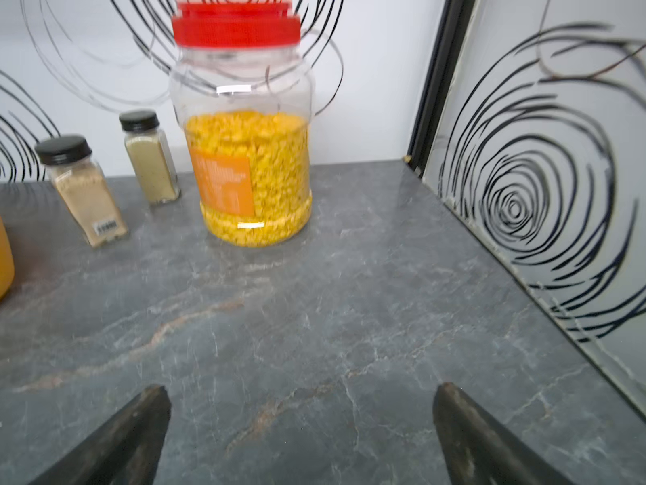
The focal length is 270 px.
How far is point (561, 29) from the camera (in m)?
0.274
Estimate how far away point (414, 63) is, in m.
0.435
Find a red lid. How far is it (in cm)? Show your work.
Pixel: (208, 26)
Edges: (172, 24), (300, 25)
Size in the image = sqrt((300 - 172)^2 + (25 - 24)^2) = 128 px
True size ≈ 10.1 cm
Depth = focal length * true size / size in the image = 270 * 10.1 / 128 = 21.3 cm
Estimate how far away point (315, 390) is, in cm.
19.7
